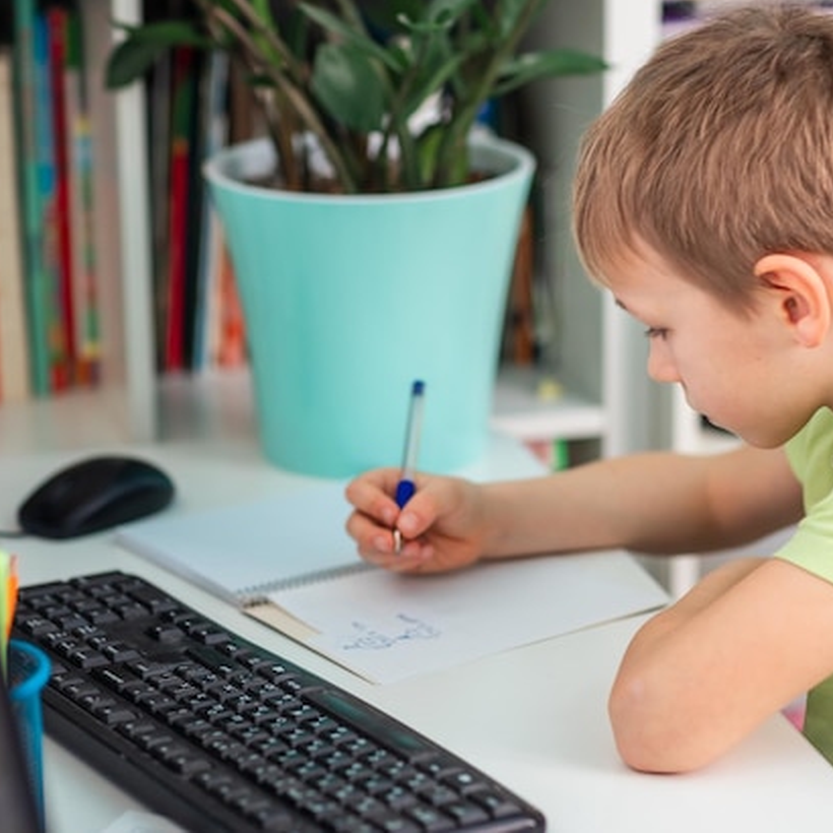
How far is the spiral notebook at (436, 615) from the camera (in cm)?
195.7
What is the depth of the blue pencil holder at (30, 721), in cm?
162.6
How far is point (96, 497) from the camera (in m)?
2.076
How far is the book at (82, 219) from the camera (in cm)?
238.6
